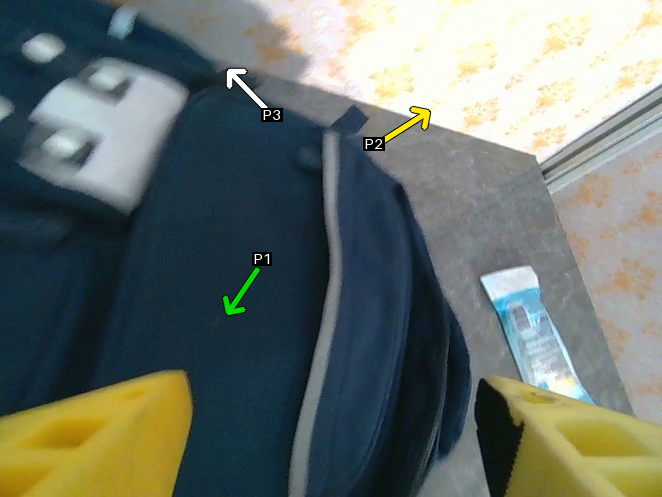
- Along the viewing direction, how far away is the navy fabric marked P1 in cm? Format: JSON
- {"answer_cm": 21.0}
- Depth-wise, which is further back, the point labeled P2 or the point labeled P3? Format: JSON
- {"answer": "point labeled P2"}
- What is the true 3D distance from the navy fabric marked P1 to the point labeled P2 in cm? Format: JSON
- {"answer_cm": 41.5}
